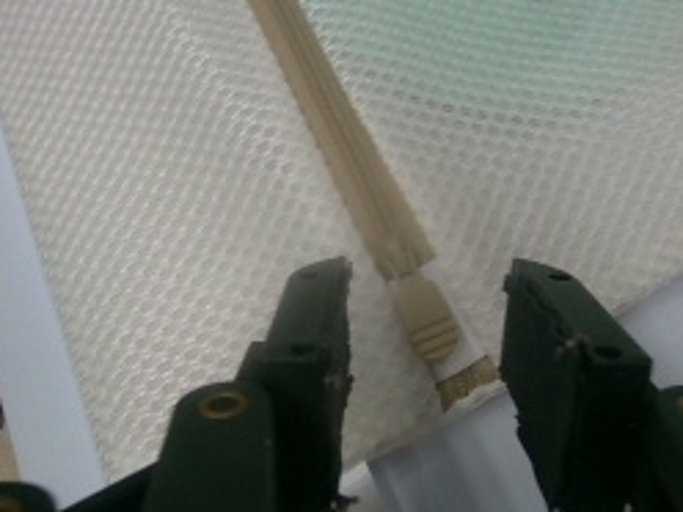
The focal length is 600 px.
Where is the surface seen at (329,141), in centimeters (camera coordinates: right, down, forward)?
(-0.3, -3.1, 16.3)

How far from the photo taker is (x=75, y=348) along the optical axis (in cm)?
15.0

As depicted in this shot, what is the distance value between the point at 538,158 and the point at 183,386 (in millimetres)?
106

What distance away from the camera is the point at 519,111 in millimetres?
162

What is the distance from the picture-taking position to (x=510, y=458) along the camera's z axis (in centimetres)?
13.4

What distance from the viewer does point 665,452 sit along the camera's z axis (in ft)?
0.211

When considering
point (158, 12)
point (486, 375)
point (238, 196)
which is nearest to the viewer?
point (486, 375)

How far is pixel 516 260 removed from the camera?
104 millimetres

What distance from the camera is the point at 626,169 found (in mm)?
155

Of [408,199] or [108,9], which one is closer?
[408,199]

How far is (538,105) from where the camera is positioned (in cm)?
16.3

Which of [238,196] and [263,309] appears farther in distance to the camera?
[238,196]

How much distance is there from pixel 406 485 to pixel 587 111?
4.32 inches

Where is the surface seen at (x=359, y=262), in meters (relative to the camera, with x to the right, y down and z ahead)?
(0.005, 0.002, 0.150)

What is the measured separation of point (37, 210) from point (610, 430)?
15.2 cm

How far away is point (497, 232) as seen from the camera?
150mm

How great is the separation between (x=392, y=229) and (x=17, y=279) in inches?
3.85

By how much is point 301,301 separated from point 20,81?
138 millimetres

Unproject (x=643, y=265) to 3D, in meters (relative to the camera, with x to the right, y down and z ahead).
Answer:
(0.075, 0.002, 0.145)

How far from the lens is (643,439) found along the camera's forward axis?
0.071m

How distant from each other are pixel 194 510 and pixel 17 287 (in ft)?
0.409

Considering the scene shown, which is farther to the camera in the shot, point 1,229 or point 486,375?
point 1,229

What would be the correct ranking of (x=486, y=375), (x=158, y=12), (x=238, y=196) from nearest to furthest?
(x=486, y=375)
(x=238, y=196)
(x=158, y=12)
